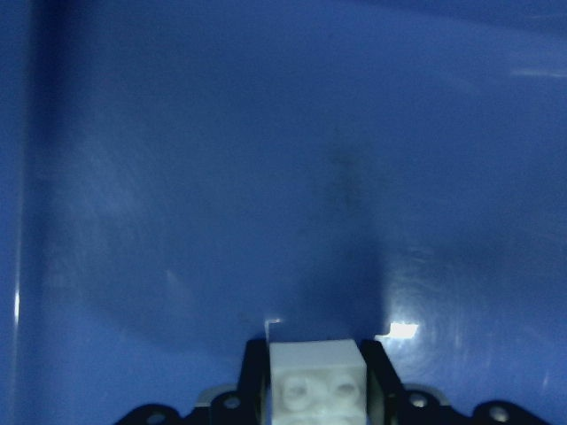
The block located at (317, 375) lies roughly 2.5 centimetres from the fingertips.
